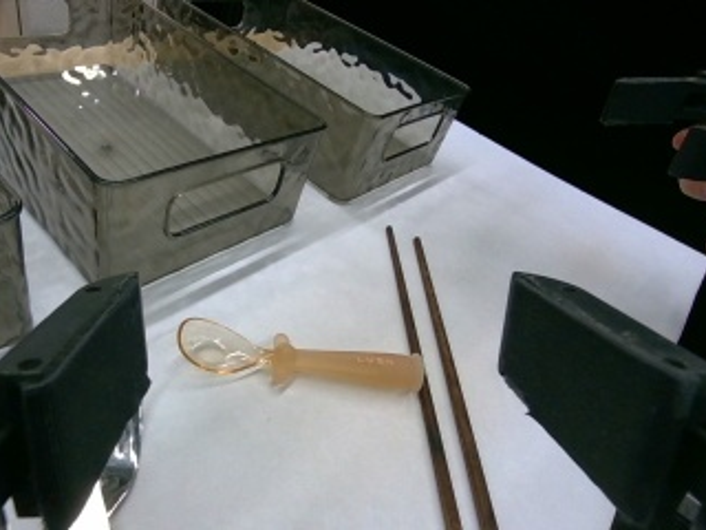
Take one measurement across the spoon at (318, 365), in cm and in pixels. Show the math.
Physical size ≈ 12.9 cm
Opposite edges: (178, 341), (421, 383)
Size in pixels = √((421 − 178)² + (383 − 341)²) = 247 px
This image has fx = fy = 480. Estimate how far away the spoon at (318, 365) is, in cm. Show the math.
Distance from the camera = focal length × physical size ÷ size in pixels = 480 × 12.9 ÷ 247 = 25.1 cm
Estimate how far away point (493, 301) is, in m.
0.33
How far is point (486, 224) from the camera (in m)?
0.41
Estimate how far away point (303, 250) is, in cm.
32.4
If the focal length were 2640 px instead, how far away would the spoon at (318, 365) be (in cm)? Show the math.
Distance from the camera = focal length × physical size ÷ size in pixels = 2640 × 12.9 ÷ 247 = 137.9 cm
